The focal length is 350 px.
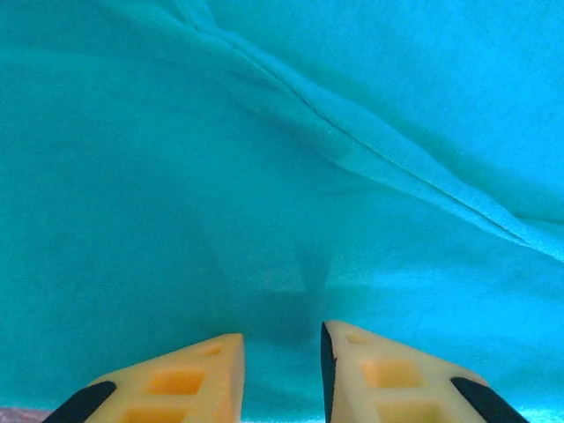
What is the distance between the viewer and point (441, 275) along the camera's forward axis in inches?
4.13

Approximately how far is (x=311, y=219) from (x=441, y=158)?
39 mm

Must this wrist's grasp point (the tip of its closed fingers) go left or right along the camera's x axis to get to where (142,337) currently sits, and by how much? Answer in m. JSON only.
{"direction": "left", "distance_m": 0.036}

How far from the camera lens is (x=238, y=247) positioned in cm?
8.9

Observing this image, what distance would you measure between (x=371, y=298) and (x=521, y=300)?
0.173 ft

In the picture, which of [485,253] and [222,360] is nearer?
[222,360]

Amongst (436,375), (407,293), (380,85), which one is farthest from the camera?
(407,293)

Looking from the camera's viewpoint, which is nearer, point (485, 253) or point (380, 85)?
point (380, 85)

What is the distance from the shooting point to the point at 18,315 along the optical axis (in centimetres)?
8.0

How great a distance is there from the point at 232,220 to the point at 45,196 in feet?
0.136

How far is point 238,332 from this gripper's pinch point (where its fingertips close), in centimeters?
1.2

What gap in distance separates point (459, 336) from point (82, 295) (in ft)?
0.369

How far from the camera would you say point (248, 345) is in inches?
3.85

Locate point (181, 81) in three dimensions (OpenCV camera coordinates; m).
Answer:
(-0.021, -0.029, 0.075)

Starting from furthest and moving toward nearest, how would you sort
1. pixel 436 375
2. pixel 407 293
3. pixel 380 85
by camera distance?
pixel 407 293
pixel 380 85
pixel 436 375

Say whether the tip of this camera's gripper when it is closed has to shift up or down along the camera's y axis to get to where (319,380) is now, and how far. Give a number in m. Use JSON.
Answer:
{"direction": "down", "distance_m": 0.018}

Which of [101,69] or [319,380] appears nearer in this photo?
[101,69]

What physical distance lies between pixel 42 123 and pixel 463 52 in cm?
9.9

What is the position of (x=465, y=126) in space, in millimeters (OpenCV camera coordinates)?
(51, -23, 93)

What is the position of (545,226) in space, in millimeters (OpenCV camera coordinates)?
(82, 4, 106)

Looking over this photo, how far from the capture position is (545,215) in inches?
4.14

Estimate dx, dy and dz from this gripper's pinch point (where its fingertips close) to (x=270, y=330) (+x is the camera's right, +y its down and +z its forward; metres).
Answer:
(-0.003, -0.001, 0.005)

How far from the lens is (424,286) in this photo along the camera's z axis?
0.346ft

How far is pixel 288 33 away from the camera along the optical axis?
0.258 feet

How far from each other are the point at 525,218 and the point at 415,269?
3.8cm

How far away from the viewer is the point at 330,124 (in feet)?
0.275

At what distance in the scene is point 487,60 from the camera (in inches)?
3.47
